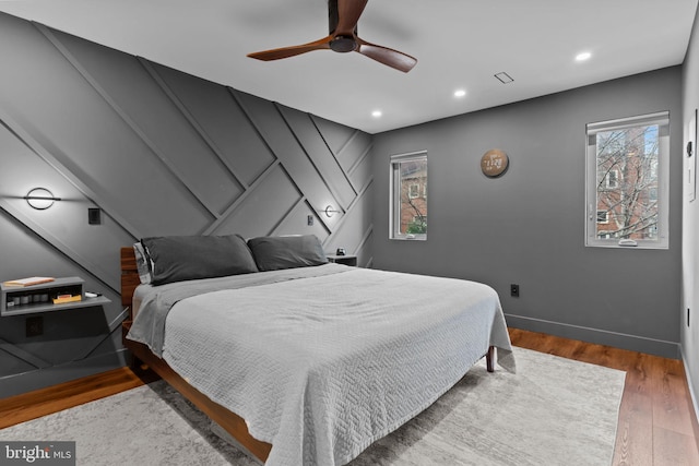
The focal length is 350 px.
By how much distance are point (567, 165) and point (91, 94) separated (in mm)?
4278

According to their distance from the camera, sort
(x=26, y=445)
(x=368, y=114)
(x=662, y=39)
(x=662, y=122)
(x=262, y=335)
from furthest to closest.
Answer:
1. (x=368, y=114)
2. (x=662, y=122)
3. (x=662, y=39)
4. (x=26, y=445)
5. (x=262, y=335)

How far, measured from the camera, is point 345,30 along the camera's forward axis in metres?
2.02

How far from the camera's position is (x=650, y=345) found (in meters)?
3.08

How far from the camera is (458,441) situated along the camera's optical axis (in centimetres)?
181

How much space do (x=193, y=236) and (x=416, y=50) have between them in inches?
94.6

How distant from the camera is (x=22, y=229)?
7.75ft

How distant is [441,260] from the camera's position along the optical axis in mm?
4516

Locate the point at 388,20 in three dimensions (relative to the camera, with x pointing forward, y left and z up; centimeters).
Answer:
(236, -26, 144)

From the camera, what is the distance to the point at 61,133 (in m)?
2.51

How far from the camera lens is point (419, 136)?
15.4 feet

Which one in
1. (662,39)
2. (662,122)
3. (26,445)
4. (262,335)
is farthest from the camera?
(662,122)

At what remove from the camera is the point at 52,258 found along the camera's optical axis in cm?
248

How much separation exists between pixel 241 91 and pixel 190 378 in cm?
284

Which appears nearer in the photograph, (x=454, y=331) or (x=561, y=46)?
(x=454, y=331)

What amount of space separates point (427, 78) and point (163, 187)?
8.48 ft

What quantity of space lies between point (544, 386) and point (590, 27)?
99.4 inches

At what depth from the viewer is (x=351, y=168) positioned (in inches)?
192

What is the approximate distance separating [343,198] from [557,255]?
2.61 metres

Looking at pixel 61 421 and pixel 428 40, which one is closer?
pixel 61 421

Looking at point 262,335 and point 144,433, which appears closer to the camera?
point 262,335

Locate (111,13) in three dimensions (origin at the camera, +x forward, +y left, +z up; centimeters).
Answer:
(230, 157, 145)

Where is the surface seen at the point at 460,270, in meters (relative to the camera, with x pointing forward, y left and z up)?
(4.33, -1.38, -0.46)
